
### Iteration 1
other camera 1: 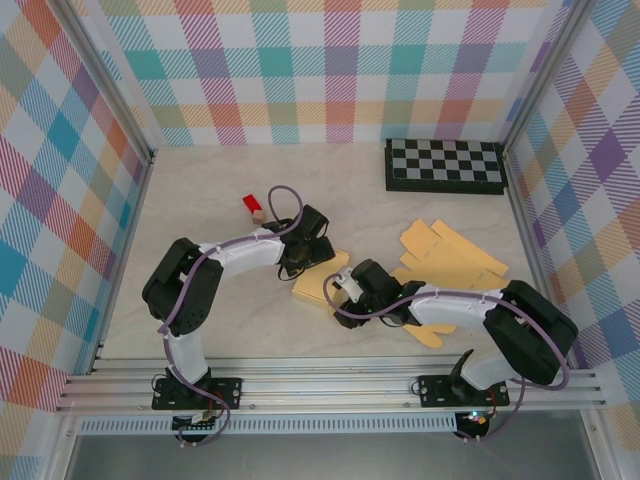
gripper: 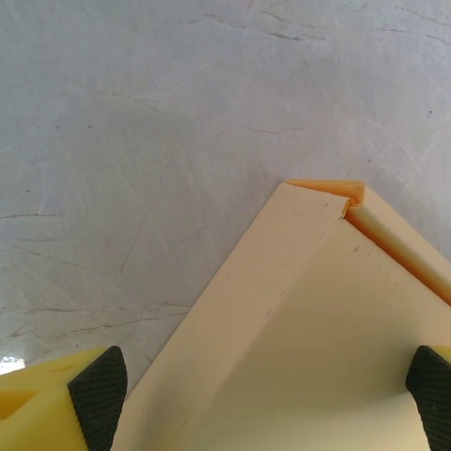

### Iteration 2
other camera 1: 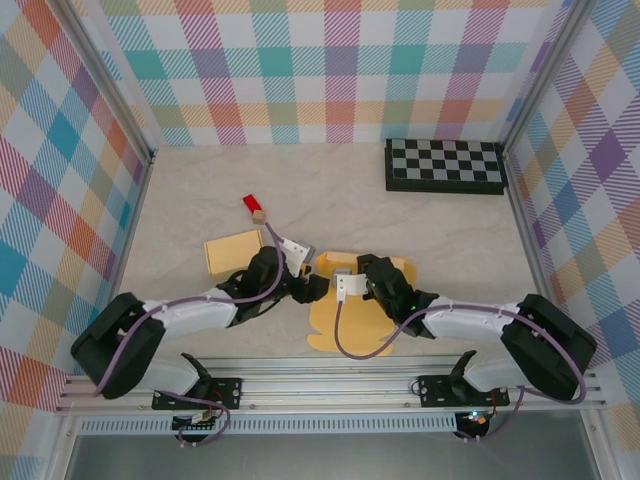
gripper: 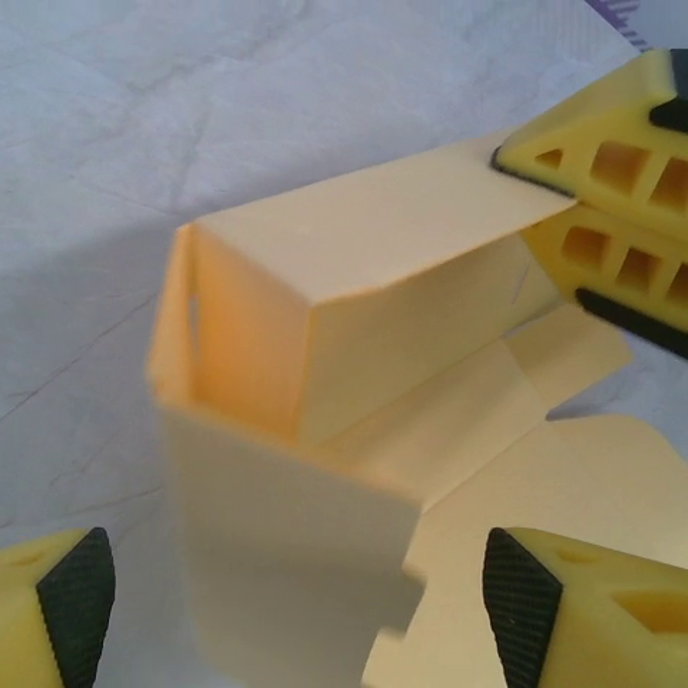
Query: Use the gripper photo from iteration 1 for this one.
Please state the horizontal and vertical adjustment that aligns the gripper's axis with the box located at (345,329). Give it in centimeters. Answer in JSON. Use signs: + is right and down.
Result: {"right_cm": 1.7, "down_cm": -1.7}
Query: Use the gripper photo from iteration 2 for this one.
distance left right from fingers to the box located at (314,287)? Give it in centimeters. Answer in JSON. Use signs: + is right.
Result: {"right_cm": 0.3}
